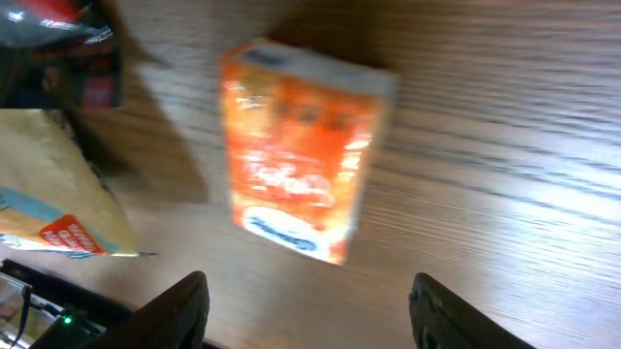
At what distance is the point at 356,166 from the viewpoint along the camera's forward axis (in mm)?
90

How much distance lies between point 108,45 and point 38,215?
0.314ft

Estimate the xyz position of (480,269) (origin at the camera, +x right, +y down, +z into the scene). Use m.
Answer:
(0.076, 0.042, 0.138)

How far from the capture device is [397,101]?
4.09 inches

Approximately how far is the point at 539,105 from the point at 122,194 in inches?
9.37

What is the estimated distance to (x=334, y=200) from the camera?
0.329ft

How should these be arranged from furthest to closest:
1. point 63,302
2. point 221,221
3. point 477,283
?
point 63,302 → point 221,221 → point 477,283

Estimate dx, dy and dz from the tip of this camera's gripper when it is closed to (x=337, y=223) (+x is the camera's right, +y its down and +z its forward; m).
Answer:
(0.010, -0.018, 0.013)

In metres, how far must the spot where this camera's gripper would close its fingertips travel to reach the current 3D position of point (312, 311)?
0.14

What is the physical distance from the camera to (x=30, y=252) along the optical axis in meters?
0.44

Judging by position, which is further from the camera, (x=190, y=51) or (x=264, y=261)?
(x=264, y=261)

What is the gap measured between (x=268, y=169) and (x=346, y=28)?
50 millimetres

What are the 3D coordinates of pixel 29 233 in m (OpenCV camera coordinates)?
(-0.139, 0.030, 0.155)

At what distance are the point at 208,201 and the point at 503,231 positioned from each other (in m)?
0.15

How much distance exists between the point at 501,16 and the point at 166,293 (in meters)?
0.11

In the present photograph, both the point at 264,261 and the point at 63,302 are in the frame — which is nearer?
the point at 264,261

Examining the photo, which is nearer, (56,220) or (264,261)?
(56,220)

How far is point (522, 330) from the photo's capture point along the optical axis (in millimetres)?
153

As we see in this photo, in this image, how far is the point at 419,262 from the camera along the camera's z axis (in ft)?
0.49

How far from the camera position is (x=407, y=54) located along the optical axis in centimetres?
9.4

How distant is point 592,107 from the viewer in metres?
0.09

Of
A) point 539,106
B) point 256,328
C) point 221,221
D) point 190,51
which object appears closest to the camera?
point 539,106

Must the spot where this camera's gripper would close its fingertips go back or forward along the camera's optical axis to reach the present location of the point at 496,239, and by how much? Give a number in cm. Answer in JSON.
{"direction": "forward", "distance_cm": 3.0}

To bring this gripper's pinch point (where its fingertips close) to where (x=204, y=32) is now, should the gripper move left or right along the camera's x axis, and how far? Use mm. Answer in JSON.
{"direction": "left", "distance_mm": 38}

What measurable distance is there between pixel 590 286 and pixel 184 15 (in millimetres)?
185

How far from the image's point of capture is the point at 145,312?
67mm

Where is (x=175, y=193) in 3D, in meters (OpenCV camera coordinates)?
(-0.082, 0.012, 0.193)
